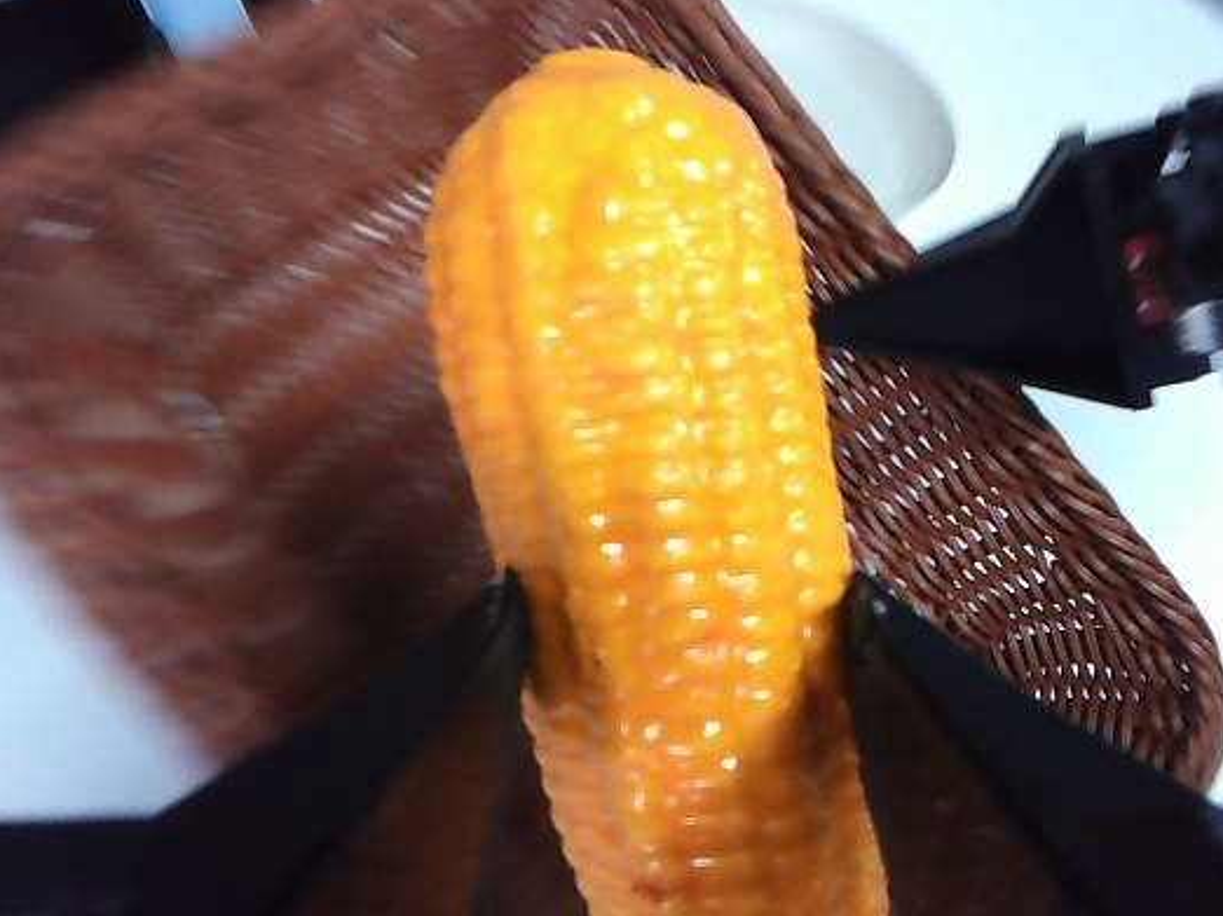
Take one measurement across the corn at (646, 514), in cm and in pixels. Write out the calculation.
Actual size: about 4.3 cm
Edge pixels: (489, 540), (838, 484)
Apparent size = sqrt((838 - 489)^2 + (540 - 484)^2) = 353 px
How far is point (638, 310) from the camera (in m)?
0.117
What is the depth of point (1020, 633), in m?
0.355
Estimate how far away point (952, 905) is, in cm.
9.4
